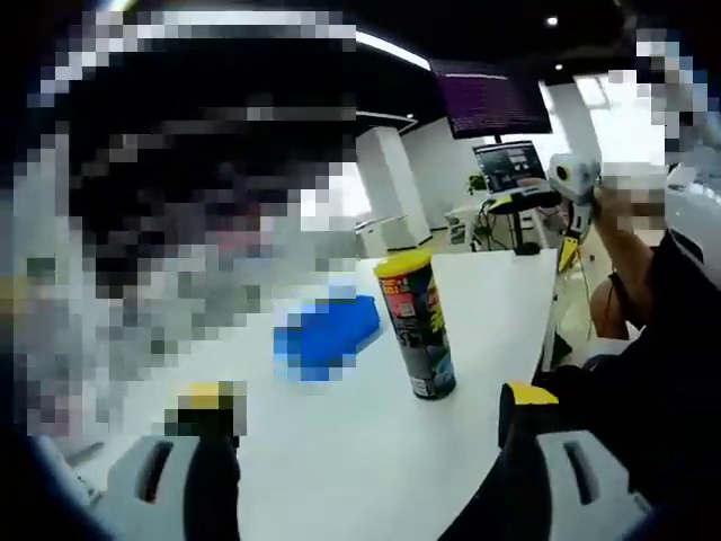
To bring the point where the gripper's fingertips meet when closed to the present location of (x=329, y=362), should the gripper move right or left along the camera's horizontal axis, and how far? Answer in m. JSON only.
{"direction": "left", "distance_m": 0.083}

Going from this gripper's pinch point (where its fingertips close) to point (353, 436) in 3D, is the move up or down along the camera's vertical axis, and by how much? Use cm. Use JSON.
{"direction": "down", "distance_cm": 17.7}

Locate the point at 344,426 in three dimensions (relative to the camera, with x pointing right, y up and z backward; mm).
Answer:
(-38, -226, -304)

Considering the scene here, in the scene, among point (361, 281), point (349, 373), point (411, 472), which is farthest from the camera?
point (361, 281)

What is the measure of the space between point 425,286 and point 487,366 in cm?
18.9

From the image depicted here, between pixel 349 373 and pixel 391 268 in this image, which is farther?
pixel 349 373

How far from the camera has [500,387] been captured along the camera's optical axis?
27.5 cm

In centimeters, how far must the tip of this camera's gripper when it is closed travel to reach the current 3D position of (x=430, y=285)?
17.1

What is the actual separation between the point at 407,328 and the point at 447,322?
0.814 ft

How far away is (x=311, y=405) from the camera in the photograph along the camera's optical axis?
1.212ft

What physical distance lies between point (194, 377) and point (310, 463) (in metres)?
0.58

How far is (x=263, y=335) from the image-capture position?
0.75m

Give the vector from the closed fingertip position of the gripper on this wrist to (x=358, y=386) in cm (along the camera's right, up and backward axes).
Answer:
(-1.6, -14.4, -26.6)

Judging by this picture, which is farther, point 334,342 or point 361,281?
point 361,281

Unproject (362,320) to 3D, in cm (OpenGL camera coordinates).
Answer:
(-1.6, -10.4, -54.3)

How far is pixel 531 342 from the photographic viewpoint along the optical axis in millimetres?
328

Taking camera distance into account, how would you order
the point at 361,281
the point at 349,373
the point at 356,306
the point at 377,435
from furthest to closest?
the point at 361,281 > the point at 356,306 > the point at 349,373 > the point at 377,435

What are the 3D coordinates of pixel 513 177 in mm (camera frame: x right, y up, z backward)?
(643, 438, -859)

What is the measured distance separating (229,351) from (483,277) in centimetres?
85.8

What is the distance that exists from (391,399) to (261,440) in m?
0.23

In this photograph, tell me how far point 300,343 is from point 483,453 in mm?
401

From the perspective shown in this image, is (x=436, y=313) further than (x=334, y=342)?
No

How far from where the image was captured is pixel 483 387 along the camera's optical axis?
0.29 m

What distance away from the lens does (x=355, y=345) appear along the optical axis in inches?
20.82

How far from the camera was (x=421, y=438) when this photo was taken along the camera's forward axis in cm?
24.7

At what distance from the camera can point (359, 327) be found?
0.54m

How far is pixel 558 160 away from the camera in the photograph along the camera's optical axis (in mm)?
238
